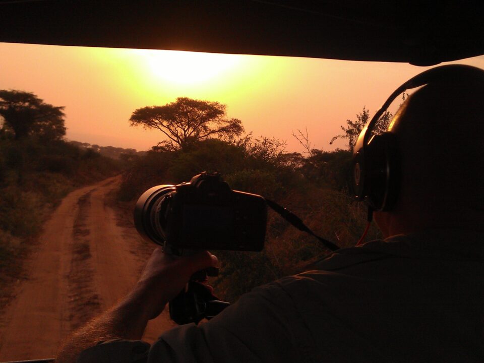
Straight-line distance, the camera lens located at (152, 213) to the headphone ear cup located at (382, 171): 0.313 m.
The camera's distance to the camera strap located at (299, 223) comes out to 0.947 m.
The headphone ear cup located at (382, 171) appears at a camera distance of 0.815 m.
Measured in 3D, the distance from point (257, 207) to the camera strap located at (299, 223) is 0.153 m.
